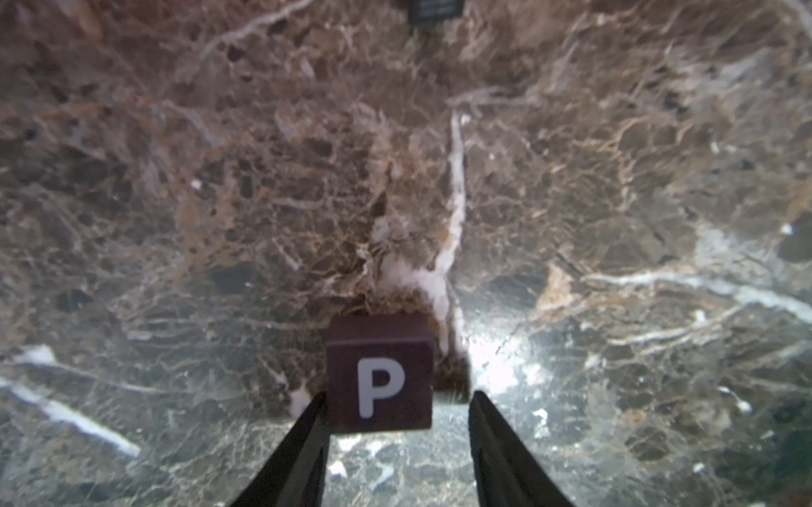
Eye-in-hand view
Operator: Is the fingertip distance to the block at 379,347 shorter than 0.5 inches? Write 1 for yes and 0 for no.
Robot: 0
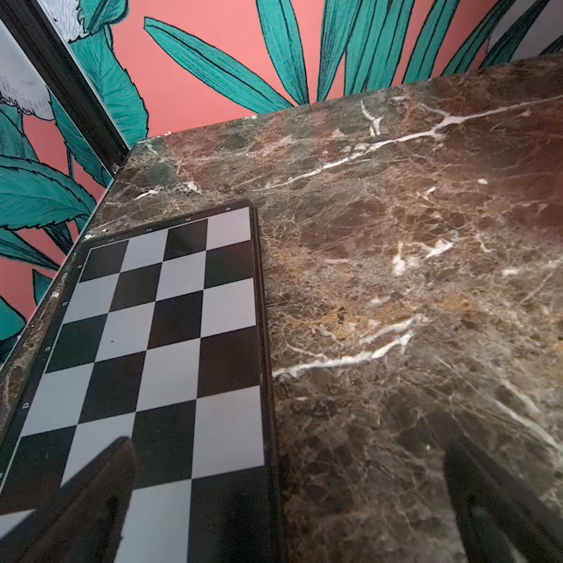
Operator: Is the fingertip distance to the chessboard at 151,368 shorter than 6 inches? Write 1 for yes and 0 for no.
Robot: 1
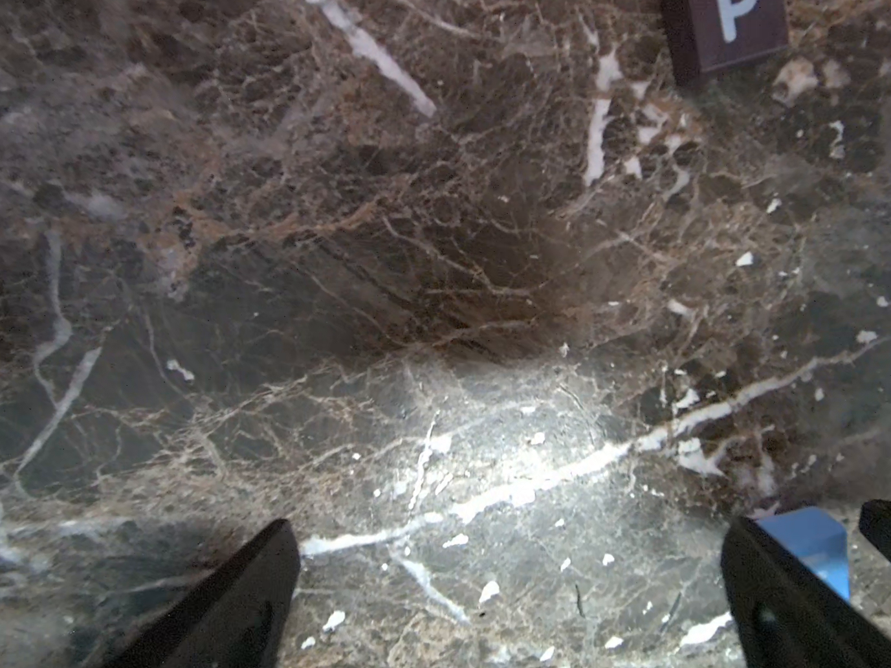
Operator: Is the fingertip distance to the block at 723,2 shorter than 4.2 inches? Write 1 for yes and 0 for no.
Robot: 0
